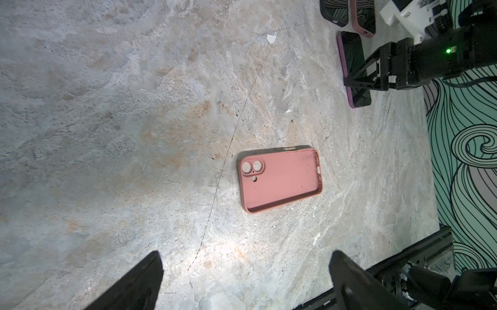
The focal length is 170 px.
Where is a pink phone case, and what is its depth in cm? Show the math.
Location: (279, 180)
Opposite edges: (276, 148), (283, 204)
Apparent span = sqrt((283 - 276)^2 + (204 - 148)^2) = 56 px
True span ≈ 8.2 cm
Distance = focal length * true span / apparent span = 170 * 8.2 / 56 = 24.9 cm
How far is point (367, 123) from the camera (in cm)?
38.3
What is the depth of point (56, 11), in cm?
16.7
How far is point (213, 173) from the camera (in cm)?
22.3
